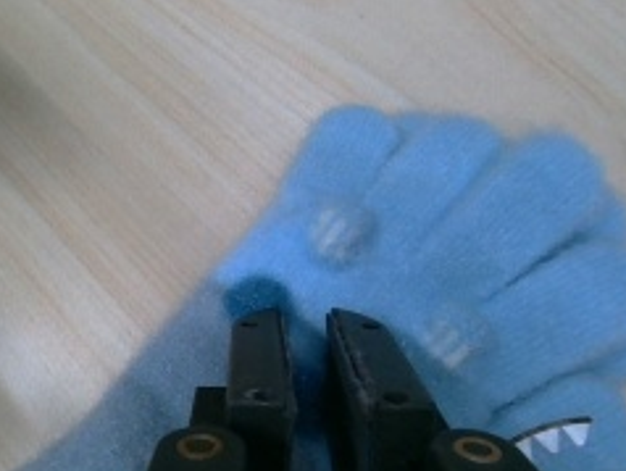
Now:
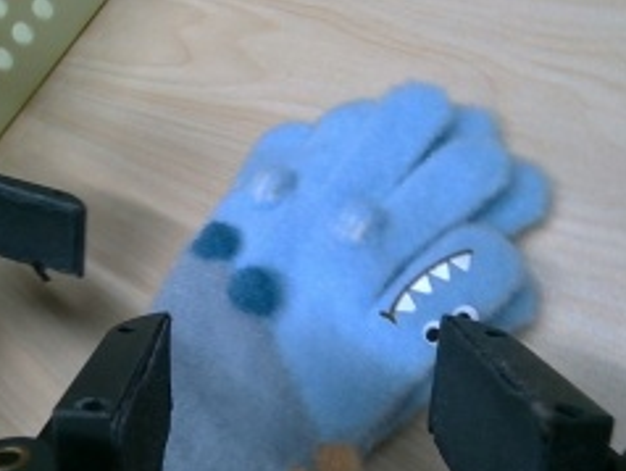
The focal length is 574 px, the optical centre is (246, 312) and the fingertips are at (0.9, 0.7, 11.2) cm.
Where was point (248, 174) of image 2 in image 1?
[308, 194]
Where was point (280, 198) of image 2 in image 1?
[352, 257]
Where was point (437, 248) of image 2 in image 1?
[549, 403]
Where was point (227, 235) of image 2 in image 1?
[273, 296]
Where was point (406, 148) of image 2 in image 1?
[535, 237]
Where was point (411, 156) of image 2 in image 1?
[538, 251]
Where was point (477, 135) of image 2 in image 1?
out of view
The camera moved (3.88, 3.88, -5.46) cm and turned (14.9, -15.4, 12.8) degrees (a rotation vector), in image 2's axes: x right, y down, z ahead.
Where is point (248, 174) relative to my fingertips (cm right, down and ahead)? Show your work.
Match in image 1: (308, 194)
Lens distortion: small
Corrected for the turn = (308, 194) rotated by (-14.9, 15.4, -12.8) degrees = (456, 313)
Shift in x = 456 - 248 = 208 px
Pixels from centre = 456 - 246 = 210 px
Depth = (focal length * move right - pixels from centre * move ahead) / shift = (574 * 3.88 - 210 * (-5.46)) / 208 = (2227.12 - (-1146.6)) / 208 = 3373.72 / 208 = 16.2 cm
Right of the camera = (x - centre x) * depth / focal length = (248 - 246) * 16.2 / 574 = 0.1 cm
Down from the camera = (y - centre y) * depth / focal length = (174 - 312) * 16.2 / 574 = -3.9 cm
From the fingertips = (right, down, depth) - fingertips = (0.1, -3.9, 16.2) - (0.9, 0.7, 11.2) = (-0.8, -4.6, 5.0) cm
Between the fingers? no
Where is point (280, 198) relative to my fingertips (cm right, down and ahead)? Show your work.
Match in image 1: (352, 257)
Lens distortion: small
Corrected for the turn = (352, 257) rotated by (-14.9, 15.4, -12.8) degrees = (525, 366)
Shift in x = 525 - 280 = 245 px
Pixels from centre = 525 - 246 = 279 px
Depth = (focal length * move right - pixels from centre * move ahead) / shift = (574 * 3.88 - 279 * (-5.46)) / 245 = (2227.12 - (-1523.34)) / 245 = 3750.46 / 245 = 15.3 cm
Right of the camera = (x - centre x) * depth / focal length = (280 - 246) * 15.3 / 574 = 0.9 cm
Down from the camera = (y - centre y) * depth / focal length = (198 - 312) * 15.3 / 574 = -3.0 cm
From the fingertips = (right, down, depth) - fingertips = (0.9, -3.0, 15.3) - (0.9, 0.7, 11.2) = (0.0, -3.7, 4.1) cm
Between the fingers? no
